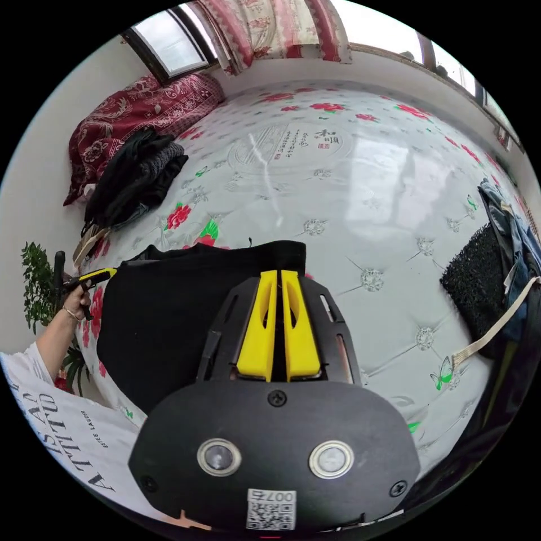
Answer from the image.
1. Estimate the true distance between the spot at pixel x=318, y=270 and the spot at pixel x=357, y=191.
It comes to 18.3 centimeters.
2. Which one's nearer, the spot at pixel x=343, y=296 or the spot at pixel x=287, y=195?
The closer one is the spot at pixel x=343, y=296.
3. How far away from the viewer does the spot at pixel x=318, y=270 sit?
Around 22.8 centimeters.
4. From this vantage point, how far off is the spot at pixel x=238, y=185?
33.5 centimeters, roughly.
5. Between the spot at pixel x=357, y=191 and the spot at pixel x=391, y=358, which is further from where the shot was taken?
My answer is the spot at pixel x=357, y=191.
